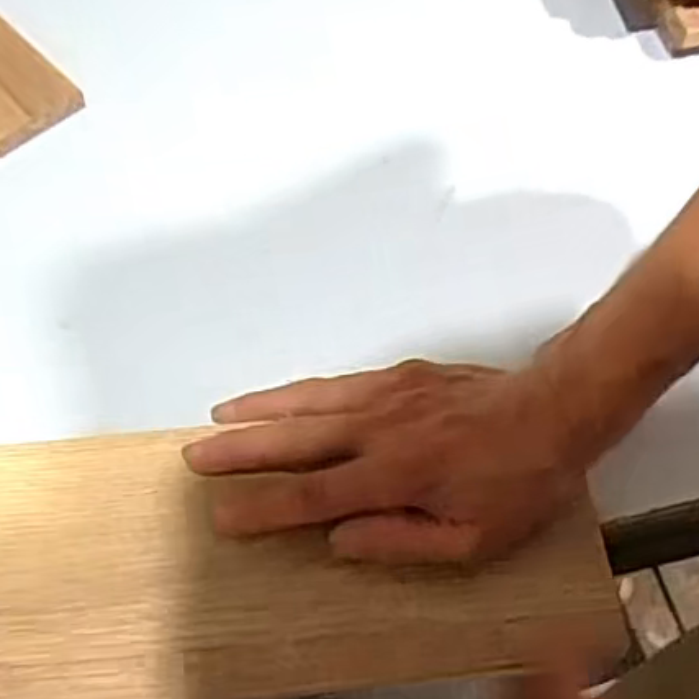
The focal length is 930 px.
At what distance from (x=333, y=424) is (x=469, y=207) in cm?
18.6

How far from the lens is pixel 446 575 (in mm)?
405

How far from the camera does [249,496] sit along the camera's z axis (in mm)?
401

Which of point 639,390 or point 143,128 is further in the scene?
point 143,128

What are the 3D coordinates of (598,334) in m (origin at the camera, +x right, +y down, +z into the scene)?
(0.106, -0.005, 0.400)

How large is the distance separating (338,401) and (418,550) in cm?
7.8

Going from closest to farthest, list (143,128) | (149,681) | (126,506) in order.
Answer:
(149,681) → (126,506) → (143,128)

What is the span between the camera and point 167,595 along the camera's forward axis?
400 millimetres

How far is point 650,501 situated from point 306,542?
6.72 inches

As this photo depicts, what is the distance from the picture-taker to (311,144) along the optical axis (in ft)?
2.732

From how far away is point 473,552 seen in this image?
400mm

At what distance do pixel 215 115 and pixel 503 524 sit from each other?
0.526 metres

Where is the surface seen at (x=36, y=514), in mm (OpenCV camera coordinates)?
(-141, 76, 416)

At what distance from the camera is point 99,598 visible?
39.8 cm

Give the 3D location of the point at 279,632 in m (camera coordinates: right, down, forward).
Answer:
(-0.031, 0.125, 0.395)

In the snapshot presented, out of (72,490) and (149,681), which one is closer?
(149,681)

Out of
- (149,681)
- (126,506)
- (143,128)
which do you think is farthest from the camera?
(143,128)

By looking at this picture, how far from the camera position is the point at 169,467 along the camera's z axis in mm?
429

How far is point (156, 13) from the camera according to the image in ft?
2.493

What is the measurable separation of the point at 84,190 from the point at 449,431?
524 millimetres

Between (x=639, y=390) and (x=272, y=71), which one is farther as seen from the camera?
(x=272, y=71)

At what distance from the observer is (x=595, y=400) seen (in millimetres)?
389

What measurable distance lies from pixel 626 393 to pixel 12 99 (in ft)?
1.253
